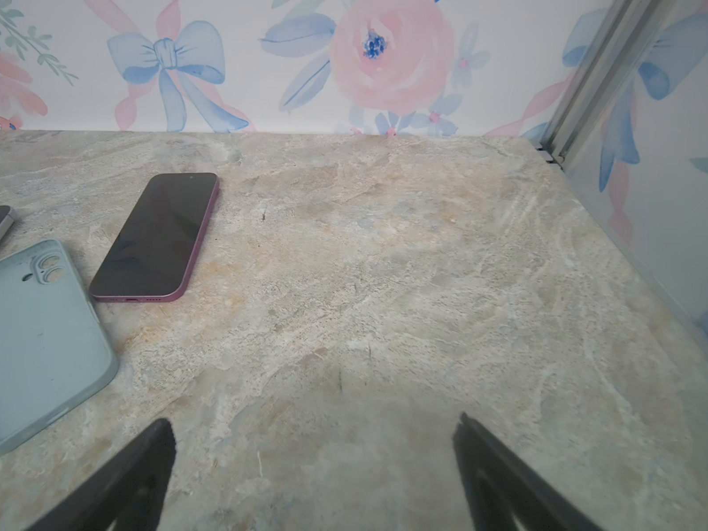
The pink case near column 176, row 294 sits 0.168 m from the gripper's fingertips.
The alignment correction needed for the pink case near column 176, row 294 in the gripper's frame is 0.102 m to the left and 0.031 m down.
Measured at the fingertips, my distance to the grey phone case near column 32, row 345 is 0.220 m.
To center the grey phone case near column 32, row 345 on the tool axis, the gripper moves 0.190 m to the left and 0.049 m down.
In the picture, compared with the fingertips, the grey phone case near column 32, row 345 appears higher.
